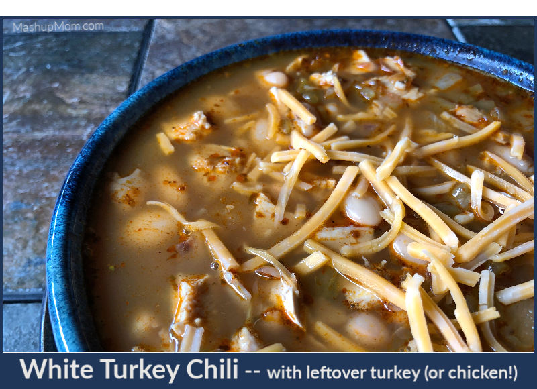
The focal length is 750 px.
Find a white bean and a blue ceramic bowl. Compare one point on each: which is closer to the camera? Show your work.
White bean: pixel (368, 329), depth ≈ 17.8 cm
Blue ceramic bowl: pixel (143, 100), depth ≈ 22.2 cm
Depths: 17.8 < 22.2
Answer: white bean
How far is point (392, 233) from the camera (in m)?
0.192
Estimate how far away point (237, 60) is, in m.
0.245
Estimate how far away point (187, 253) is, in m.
0.190
